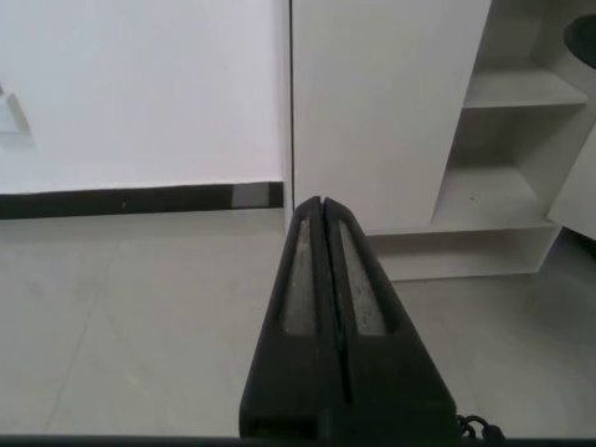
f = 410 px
(1) Report the depth value at the surface at (x=211, y=364). Measure in mm. A rough figure will do. Tell me briefly.
Solution: Around 567 mm.
(2) Compute the depth of the surface at (x=36, y=297) in camera coordinates. Measure in mm. A rough figure will do. Tell me briefly.
Solution: 644 mm from the camera.
(3) How far does the surface at (x=487, y=80) lie from the point of view of this shot (mm)? A rough figure will do. Tell me briefly.
Solution: I'd say 599 mm.
(4) Is the surface at (x=63, y=255) more than 300 mm from where the picture was taken?
Solution: Yep.
(5) What depth does the camera see the surface at (x=119, y=112) at (mm)? A rough figure will do. Tell me briefly.
Solution: I'd say 676 mm.
(6) which is deeper the surface at (x=145, y=220) or the surface at (x=530, y=130)
Tell me briefly.
Solution: The surface at (x=145, y=220) is farther.
